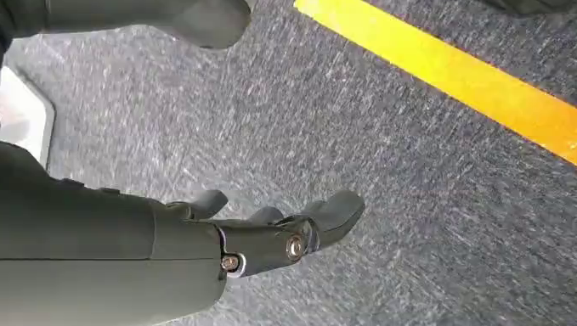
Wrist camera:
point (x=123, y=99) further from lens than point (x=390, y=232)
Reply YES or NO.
YES
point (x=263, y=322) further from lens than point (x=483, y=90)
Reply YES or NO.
YES
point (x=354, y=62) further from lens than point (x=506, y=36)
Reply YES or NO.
YES
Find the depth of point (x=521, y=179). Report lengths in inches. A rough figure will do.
20
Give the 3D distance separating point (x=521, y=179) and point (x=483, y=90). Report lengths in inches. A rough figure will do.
5
